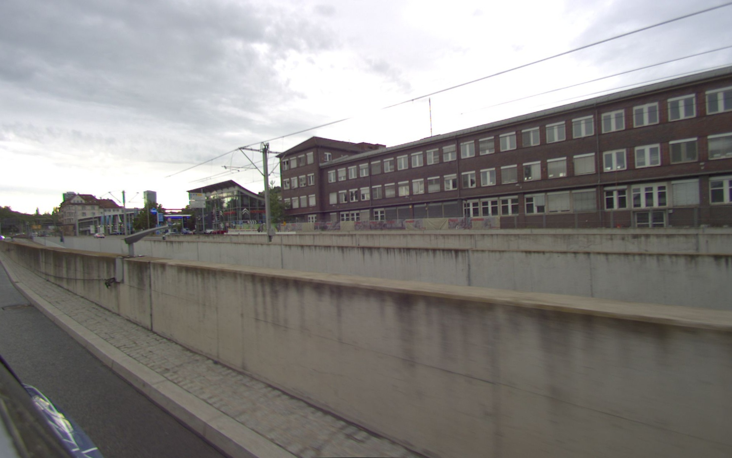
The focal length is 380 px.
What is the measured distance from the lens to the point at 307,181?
71.3 meters

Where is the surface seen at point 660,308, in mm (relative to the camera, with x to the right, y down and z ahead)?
(7063, 1845, 8938)

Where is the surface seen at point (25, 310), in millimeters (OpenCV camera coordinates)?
(-6730, 1621, 7652)

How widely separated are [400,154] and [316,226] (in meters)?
19.0

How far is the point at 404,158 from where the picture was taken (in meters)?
56.4

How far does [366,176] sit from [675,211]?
39569 mm

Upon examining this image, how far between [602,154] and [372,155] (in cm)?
3125

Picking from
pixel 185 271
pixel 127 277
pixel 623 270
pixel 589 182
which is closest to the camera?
pixel 127 277

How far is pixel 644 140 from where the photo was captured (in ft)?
119

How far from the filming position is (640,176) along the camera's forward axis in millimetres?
36481

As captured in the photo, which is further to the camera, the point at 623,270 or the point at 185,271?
the point at 185,271

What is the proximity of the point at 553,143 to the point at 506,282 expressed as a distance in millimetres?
36346

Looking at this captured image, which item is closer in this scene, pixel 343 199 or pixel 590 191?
pixel 590 191

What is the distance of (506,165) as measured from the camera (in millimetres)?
45671

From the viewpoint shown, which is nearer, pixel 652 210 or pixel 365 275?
pixel 365 275

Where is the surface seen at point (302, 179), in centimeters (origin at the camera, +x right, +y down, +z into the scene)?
(-1089, -889, 7223)

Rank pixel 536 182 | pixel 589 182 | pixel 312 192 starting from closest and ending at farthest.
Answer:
1. pixel 589 182
2. pixel 536 182
3. pixel 312 192

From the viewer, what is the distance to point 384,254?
47.7 feet

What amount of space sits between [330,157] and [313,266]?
5627 centimetres

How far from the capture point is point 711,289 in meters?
8.32

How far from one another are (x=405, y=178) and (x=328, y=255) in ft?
135

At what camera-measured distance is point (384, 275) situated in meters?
14.6

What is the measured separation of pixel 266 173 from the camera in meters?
28.2
